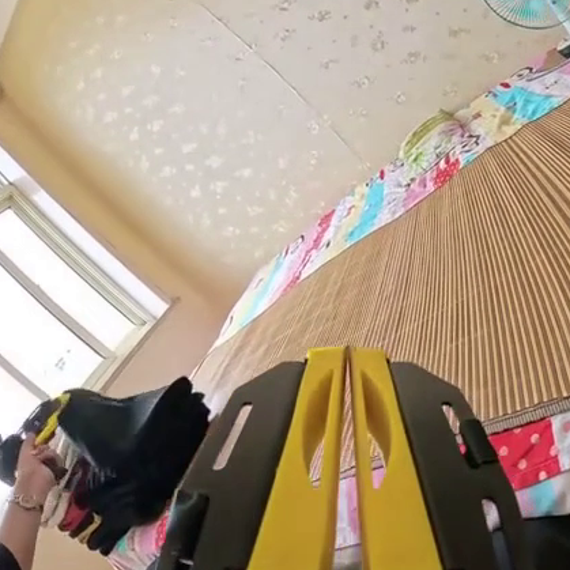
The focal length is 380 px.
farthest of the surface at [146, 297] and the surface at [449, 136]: The surface at [146, 297]
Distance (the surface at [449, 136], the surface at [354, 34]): 0.77m
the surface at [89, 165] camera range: 2.65m
